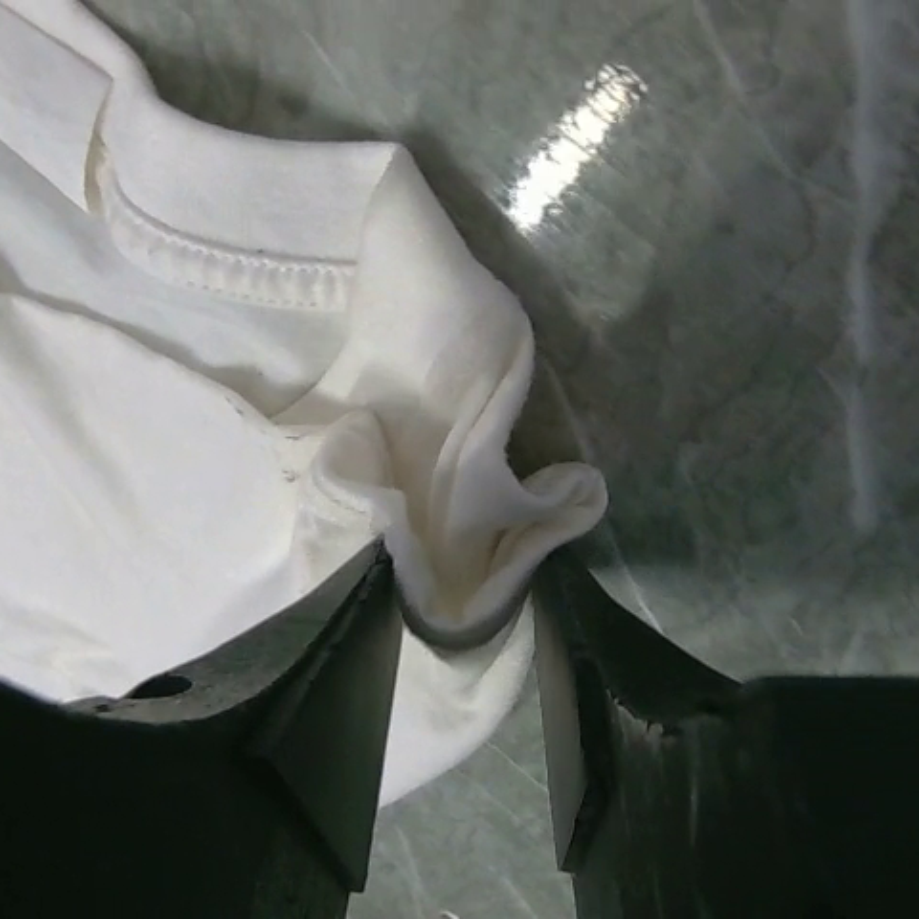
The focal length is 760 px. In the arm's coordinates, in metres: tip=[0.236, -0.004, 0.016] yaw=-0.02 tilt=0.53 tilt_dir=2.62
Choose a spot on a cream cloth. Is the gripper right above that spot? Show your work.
Cream cloth: pixel (60, 441)
Going straight down, the gripper lands at: (467, 549)
Gap right in the picture ≈ -0.118 m
Gap up in the picture ≈ -0.007 m (as if seen from straight overhead; perspective puts the point's pixel above the landing spot)
Picture right, in the arm's axes = (cos(yaw), sin(yaw)) = (cos(-0.02), sin(-0.02)) = (1.000, -0.020)
Picture up, in the arm's axes = (-sin(yaw), cos(yaw)) = (0.020, 1.000)
Move = gap right × picture right + gap up × picture up = -0.118 × (1.000, -0.020) + (-0.007) × (0.020, 1.000) = (-0.118, -0.005) m
New position = tip + move = (0.236, -0.004) + (-0.118, -0.005) = (0.118, -0.009) m
Distance to move = √((-0.118)² + (-0.005)²) = 0.118 m
Lined up (within 0.02 m)? 0.118 ≥ 0.02, so no
